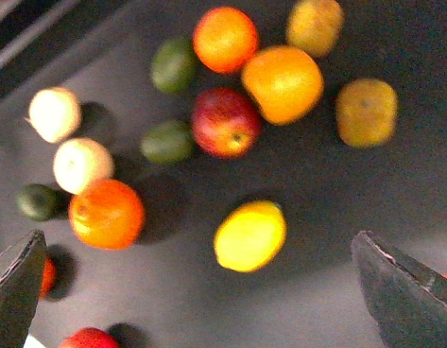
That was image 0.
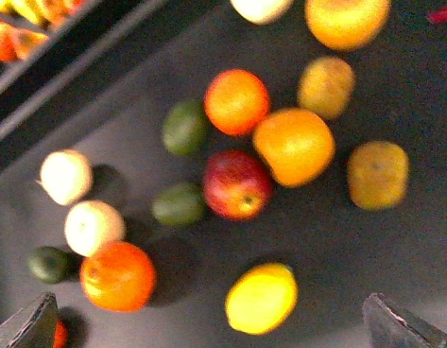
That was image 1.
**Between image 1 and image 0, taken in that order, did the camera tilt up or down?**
down

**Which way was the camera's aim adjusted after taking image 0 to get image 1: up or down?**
up

